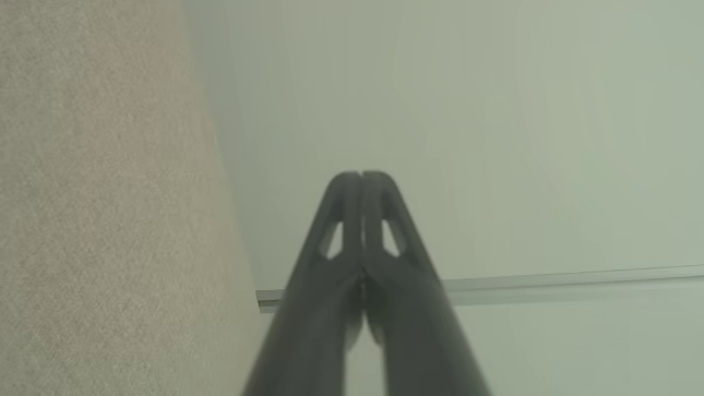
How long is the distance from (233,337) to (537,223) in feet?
1.845

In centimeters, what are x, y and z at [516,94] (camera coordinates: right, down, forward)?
(23.0, -14.4, 73.0)

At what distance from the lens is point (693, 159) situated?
74.0cm

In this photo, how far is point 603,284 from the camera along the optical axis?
2.938 ft

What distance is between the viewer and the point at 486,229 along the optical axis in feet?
2.848

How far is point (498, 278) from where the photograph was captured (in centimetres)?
92.0

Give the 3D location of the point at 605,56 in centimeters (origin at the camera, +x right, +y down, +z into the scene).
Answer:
(33.3, -18.6, 67.7)

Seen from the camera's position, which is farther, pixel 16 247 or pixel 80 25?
pixel 80 25

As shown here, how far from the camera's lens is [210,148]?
443mm

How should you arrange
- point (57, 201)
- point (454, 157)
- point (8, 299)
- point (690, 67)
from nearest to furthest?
point (8, 299) → point (57, 201) → point (690, 67) → point (454, 157)

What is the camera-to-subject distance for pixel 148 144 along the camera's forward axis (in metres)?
0.315

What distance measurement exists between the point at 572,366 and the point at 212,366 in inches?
32.90

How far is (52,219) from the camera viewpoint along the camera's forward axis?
8.75 inches

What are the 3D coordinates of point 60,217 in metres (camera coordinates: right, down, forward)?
(-0.121, 0.008, 0.227)

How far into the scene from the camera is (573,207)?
0.823 m

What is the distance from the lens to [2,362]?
0.631ft

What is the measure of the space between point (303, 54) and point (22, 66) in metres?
0.555

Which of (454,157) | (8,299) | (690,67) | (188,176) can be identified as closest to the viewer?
(8,299)

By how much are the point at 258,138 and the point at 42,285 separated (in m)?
0.615

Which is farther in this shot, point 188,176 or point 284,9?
point 284,9

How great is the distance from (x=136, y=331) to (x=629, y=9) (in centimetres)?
65.2

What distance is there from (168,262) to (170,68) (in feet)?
0.430

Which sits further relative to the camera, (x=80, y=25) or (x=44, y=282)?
(x=80, y=25)
